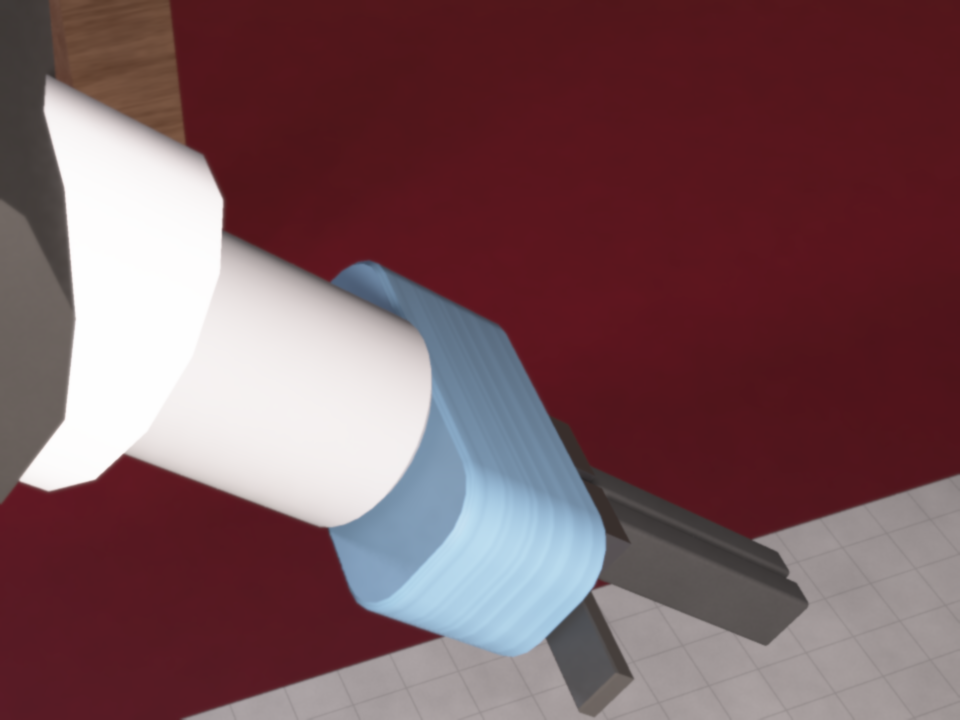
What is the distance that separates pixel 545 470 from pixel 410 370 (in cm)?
4.0

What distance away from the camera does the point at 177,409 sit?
35.5 centimetres

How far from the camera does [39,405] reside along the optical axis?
30.2 centimetres

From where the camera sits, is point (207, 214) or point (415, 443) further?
point (415, 443)

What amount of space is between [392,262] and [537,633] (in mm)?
2176

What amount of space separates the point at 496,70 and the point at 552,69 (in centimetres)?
9.3

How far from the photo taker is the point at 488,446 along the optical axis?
0.390 meters

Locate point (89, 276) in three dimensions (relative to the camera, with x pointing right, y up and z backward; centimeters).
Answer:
(-7.0, 1.5, -32.2)

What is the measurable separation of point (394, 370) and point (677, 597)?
126 mm

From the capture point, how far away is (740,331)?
8.060 ft

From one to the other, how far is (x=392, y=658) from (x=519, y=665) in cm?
6.4

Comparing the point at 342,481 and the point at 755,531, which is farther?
the point at 755,531

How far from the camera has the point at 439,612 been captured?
1.267 ft

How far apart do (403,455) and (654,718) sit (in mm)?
528

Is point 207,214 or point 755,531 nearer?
point 207,214

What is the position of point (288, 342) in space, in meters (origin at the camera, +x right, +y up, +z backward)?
(-0.039, 0.004, -0.365)

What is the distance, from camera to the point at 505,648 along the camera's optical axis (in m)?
0.403

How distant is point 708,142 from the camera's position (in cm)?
280.7

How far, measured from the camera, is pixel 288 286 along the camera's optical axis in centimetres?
37.1

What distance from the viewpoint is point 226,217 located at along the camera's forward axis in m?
2.641

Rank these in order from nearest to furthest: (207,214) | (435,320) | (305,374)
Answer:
(207,214) → (305,374) → (435,320)

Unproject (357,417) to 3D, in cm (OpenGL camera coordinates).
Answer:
(-2.6, -1.2, -37.7)

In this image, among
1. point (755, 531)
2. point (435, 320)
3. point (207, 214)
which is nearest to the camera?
point (207, 214)
